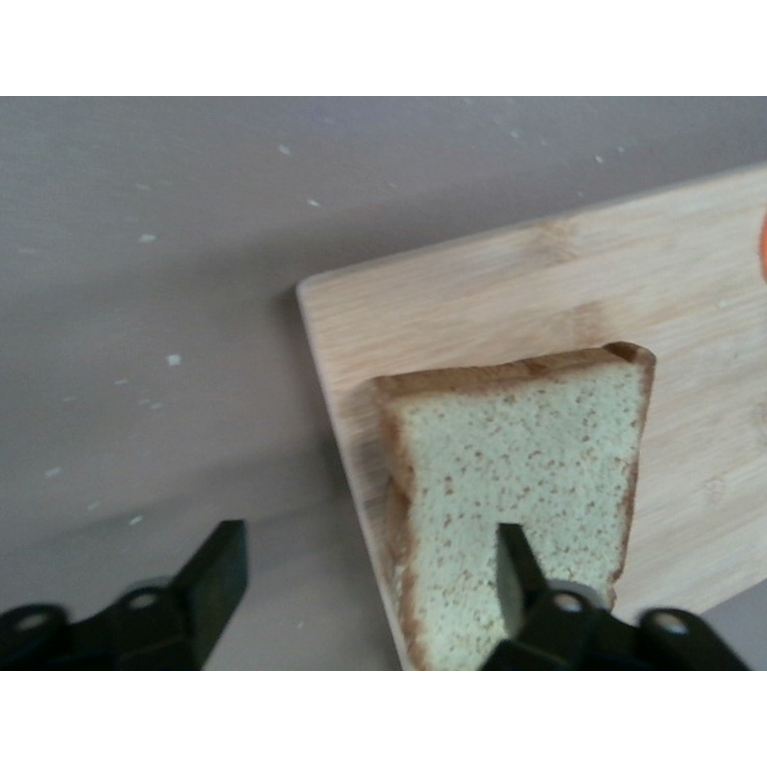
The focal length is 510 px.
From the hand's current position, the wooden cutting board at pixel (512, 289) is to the right.
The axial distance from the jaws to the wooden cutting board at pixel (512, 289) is 43 mm.
